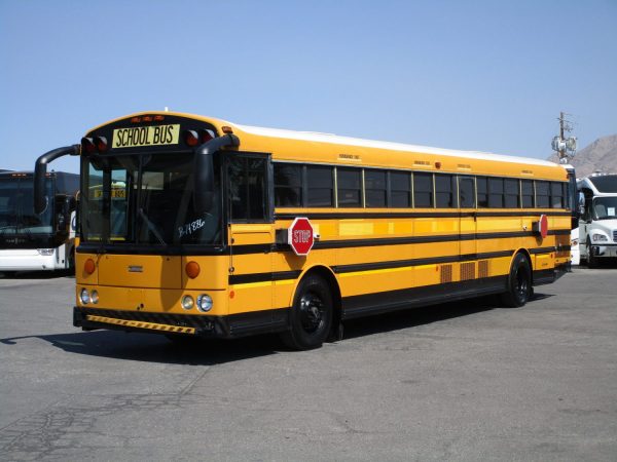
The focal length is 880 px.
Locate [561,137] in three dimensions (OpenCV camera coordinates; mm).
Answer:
(18439, -6844, 63781)

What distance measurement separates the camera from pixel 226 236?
9180 mm

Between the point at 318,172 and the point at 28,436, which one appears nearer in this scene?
the point at 28,436

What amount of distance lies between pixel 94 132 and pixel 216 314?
109 inches

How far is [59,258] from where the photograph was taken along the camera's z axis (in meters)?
25.3

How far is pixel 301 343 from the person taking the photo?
34.0ft

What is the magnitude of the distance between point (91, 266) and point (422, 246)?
4.93 metres

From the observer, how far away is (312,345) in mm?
10516

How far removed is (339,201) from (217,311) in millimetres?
2630

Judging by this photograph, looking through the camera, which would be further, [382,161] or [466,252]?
[466,252]

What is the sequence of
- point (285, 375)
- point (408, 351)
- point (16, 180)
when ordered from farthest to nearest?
point (16, 180), point (408, 351), point (285, 375)

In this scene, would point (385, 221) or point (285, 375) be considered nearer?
point (285, 375)

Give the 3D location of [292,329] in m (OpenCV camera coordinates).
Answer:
(-0.19, 1.14, 10.18)

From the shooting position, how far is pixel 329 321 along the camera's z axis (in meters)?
10.9

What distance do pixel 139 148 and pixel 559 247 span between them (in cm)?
1015

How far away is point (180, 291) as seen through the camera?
9289mm

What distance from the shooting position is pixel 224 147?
9266 mm

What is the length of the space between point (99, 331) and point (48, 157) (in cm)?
361

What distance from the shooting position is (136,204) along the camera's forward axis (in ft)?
31.7

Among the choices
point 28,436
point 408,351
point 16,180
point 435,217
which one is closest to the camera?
point 28,436

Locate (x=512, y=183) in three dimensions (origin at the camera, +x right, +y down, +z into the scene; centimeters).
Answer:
(360, -84, 1548)

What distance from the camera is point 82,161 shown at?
10.3m

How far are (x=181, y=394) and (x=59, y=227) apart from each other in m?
18.5
